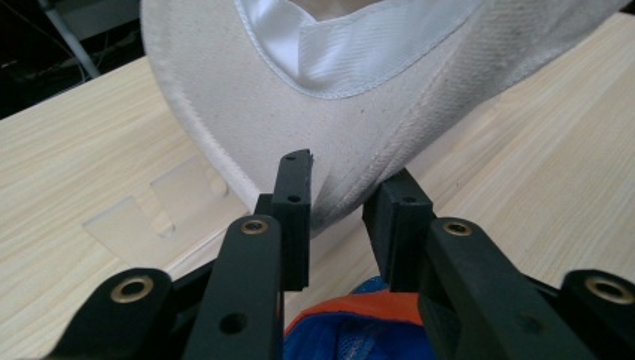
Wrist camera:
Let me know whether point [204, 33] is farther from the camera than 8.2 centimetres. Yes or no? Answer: Yes.
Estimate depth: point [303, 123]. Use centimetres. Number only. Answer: 16.1
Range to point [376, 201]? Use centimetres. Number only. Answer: 9.6
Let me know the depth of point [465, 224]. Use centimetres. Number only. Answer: 7.7
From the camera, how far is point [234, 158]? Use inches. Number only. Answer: 7.4
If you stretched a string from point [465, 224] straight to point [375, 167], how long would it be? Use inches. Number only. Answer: 1.1
